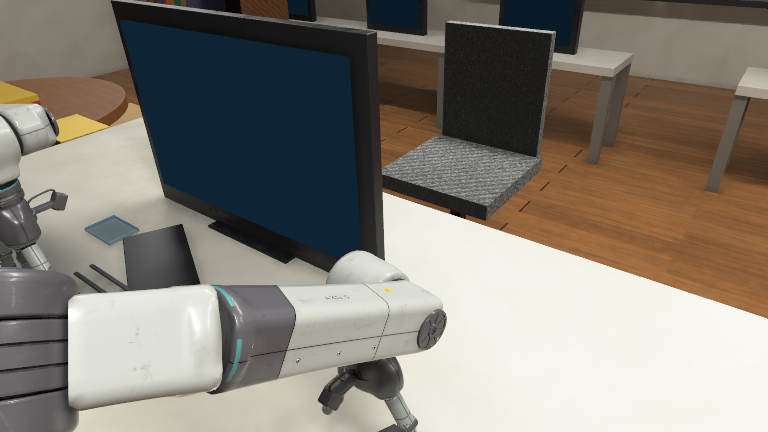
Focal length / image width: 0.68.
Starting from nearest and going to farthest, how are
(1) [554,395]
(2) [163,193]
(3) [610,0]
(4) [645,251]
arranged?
(1) [554,395] < (2) [163,193] < (4) [645,251] < (3) [610,0]

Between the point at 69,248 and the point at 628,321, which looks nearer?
the point at 628,321

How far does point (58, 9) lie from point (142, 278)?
16.509 feet

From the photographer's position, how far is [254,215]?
121.6 centimetres

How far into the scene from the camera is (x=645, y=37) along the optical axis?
4.666 meters

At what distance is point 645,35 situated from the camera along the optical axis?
4.660m

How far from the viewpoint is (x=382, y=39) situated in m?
3.817

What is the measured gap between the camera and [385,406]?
33.27 inches

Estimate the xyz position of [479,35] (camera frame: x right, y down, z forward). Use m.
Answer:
(0.369, -0.697, 2.034)

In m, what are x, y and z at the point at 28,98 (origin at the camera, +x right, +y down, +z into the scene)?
(-1.409, -0.466, 2.089)

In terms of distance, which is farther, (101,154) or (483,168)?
(483,168)

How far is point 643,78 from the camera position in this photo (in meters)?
4.775

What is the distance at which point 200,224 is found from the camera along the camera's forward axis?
1.350m

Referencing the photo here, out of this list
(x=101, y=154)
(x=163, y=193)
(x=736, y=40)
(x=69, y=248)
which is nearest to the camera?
(x=69, y=248)

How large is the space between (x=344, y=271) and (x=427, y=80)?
4.556 metres

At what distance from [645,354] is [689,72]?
14.810 feet

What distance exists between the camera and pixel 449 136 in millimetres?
2321

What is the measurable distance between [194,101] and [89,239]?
46.1cm

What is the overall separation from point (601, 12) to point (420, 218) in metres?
4.350

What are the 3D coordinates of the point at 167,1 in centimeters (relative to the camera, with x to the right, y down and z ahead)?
(-187.9, -186.2, 457.3)

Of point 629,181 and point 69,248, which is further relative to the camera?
point 629,181

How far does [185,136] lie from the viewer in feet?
4.106

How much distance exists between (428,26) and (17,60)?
4.066m
